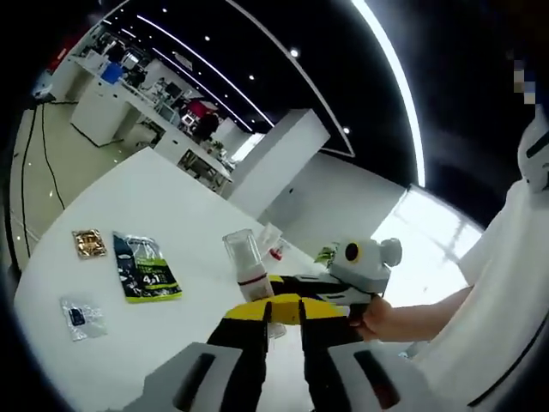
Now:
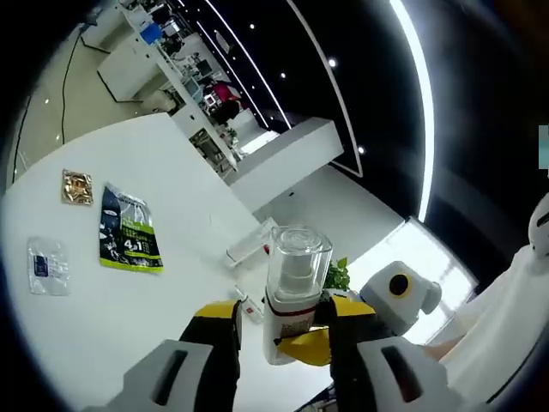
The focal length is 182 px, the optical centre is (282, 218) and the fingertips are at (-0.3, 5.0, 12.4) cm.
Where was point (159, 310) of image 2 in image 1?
[186, 329]
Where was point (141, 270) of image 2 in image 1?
[164, 299]
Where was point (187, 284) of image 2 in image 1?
[207, 301]
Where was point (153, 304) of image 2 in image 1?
[180, 325]
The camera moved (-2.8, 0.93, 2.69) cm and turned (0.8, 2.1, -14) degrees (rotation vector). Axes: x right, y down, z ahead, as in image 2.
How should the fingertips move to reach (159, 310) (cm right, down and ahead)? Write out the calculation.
Match in image 1: (186, 329)
Lens distortion: too large to triangulate
Estimated depth ≈ 18.9 cm
Right of the camera ≈ -17.6 cm
Down from the camera ≈ 13.1 cm
From the fingertips = (right, down, depth) − fingertips = (-17.6, 13.1, 18.9) − (-0.3, 5.0, 12.4) = (-17.3, 8.1, 6.5) cm
Would the fingertips close on that exact spot? no
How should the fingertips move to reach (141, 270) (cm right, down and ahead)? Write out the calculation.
Match in image 1: (164, 299)
Lens distortion: too large to triangulate
Estimated depth ≈ 20.3 cm
Right of the camera ≈ -21.1 cm
Down from the camera ≈ 7.9 cm
From the fingertips = (right, down, depth) − fingertips = (-21.1, 7.9, 20.3) − (-0.3, 5.0, 12.4) = (-20.8, 2.9, 7.9) cm
Would the fingertips close on that exact spot? no
